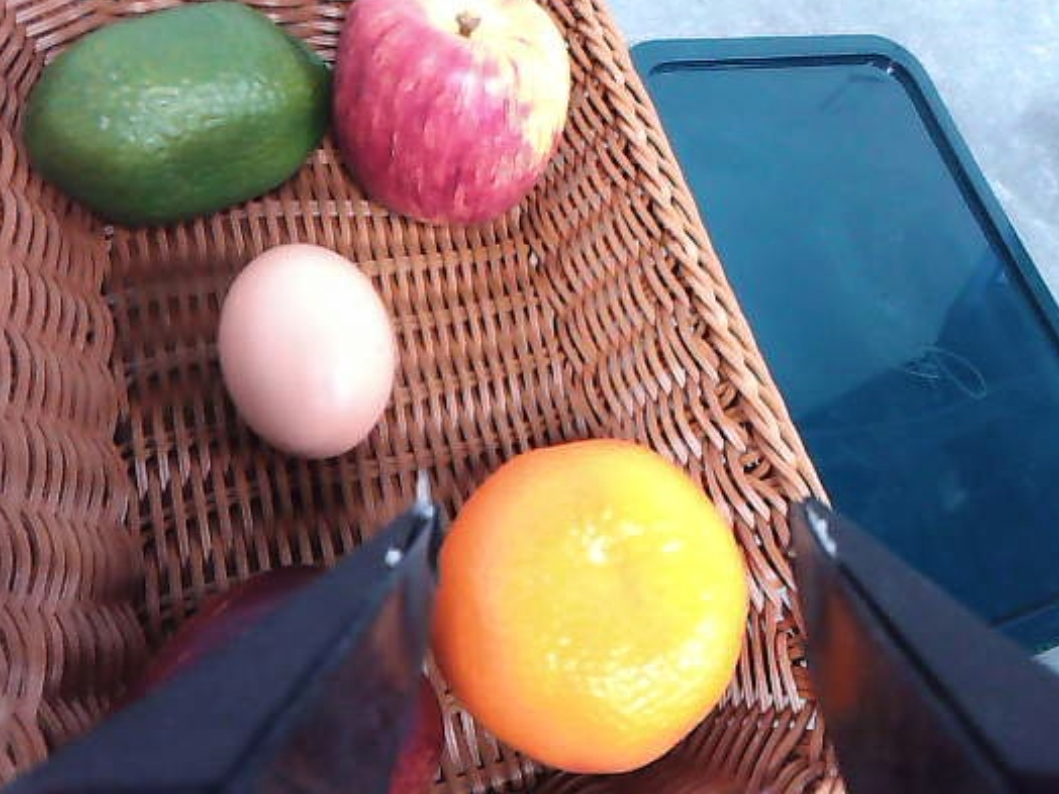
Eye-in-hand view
Input: Imagine looking back at the camera from the far side of the scene. Would the red apple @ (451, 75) be on your right or left compared to the green fruit @ (174, 116)?
a: left b: right
Output: a
Input: Which way would a fan aimed from the orange @ (591, 613) at the egg @ (304, 338) push the air, right or left as seen by the camera?
a: right b: left
Output: b
Input: Suppose the picture is mirrored left-to-right. Is the red apple then to the left or right of the green fruit @ (174, 116)?
a: left b: right
Output: a
Input: If the egg @ (304, 338) slid sideways at a constant speed, which way, right or left, would get it out of the photo later?
a: left b: right
Output: b
